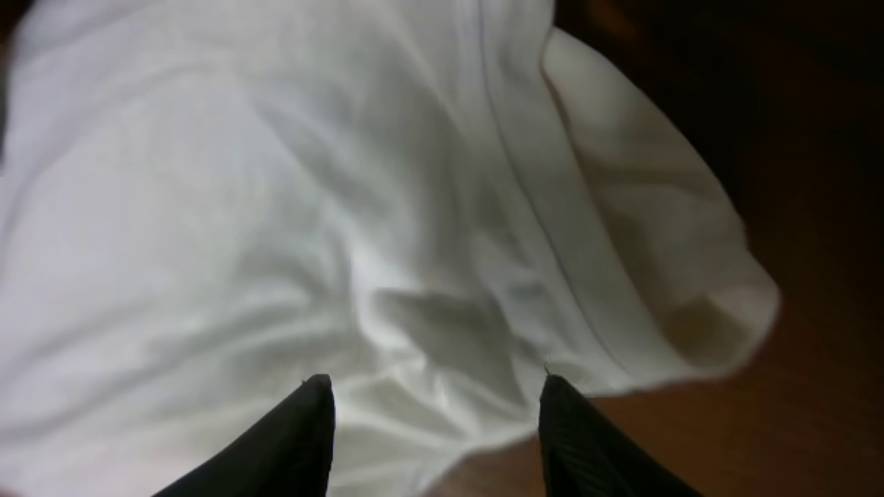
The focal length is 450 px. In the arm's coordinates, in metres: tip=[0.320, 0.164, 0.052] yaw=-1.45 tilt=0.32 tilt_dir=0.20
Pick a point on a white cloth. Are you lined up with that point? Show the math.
White cloth: at (301, 205)
Where the gripper would land: (443, 330)
Gap right in the picture ≈ -0.047 m
Gap up in the picture ≈ 0.043 m
Picture right, in the arm's axes = (cos(yaw), sin(yaw)) = (cos(-1.45), sin(-1.45)) = (0.121, -0.993)
Picture up, in the arm's axes = (-sin(yaw), cos(yaw)) = (0.993, 0.121)
Move = gap right × picture right + gap up × picture up = -0.047 × (0.121, -0.993) + 0.043 × (0.993, 0.121) = (0.037, 0.052) m
Goal = tip + move = (0.320, 0.164) + (0.037, 0.052) = (0.357, 0.216) m
Length of the move = √(0.037² + 0.052²) = 0.064 m
Lined up (within 0.02 m)? 0.064 ≥ 0.02, so no
